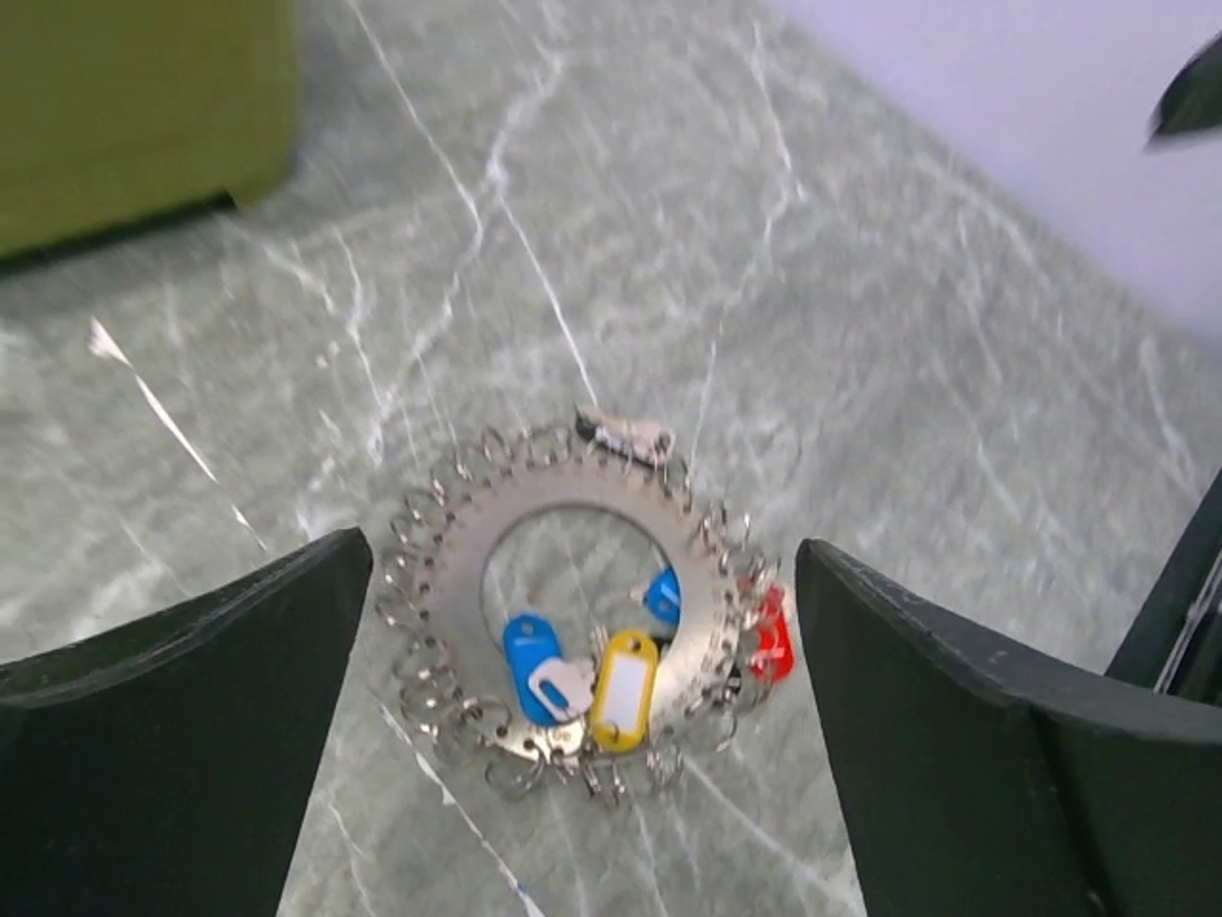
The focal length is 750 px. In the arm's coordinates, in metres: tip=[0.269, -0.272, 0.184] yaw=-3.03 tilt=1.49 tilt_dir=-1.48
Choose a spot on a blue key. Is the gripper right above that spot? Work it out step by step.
Blue key: at (663, 600)
Spot straight below the gripper: (478, 753)
Gap right in the picture ≈ 0.073 m
Gap up in the picture ≈ 0.069 m
Picture right, in the arm's axes = (cos(yaw), sin(yaw)) = (cos(-3.03), sin(-3.03)) = (-0.994, -0.111)
Picture up, in the arm's axes = (-sin(yaw), cos(yaw)) = (0.111, -0.994)
Move = gap right × picture right + gap up × picture up = 0.073 × (-0.994, -0.111) + 0.069 × (0.111, -0.994) = (-0.065, -0.077) m
Goal = tip + move = (0.269, -0.272) + (-0.065, -0.077) = (0.204, -0.349) m
Distance to move = √((-0.065)² + (-0.077)²) = 0.101 m
Lined up (within 0.02 m)? 0.101 ≥ 0.02, so no
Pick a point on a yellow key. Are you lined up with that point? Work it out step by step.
Yellow key: at (631, 658)
Spot straight below the gripper: (478, 753)
Gap right in the picture ≈ 0.056 m
Gap up in the picture ≈ 0.039 m
Picture right, in the arm's axes = (cos(yaw), sin(yaw)) = (cos(-3.03), sin(-3.03)) = (-0.994, -0.111)
Picture up, in the arm's axes = (-sin(yaw), cos(yaw)) = (0.111, -0.994)
Move = gap right × picture right + gap up × picture up = 0.056 × (-0.994, -0.111) + 0.039 × (0.111, -0.994) = (-0.051, -0.045) m
Goal = tip + move = (0.269, -0.272) + (-0.051, -0.045) = (0.218, -0.317) m
Distance to move = √((-0.051)² + (-0.045)²) = 0.068 m
Lined up (within 0.02 m)? 0.068 ≥ 0.02, so no
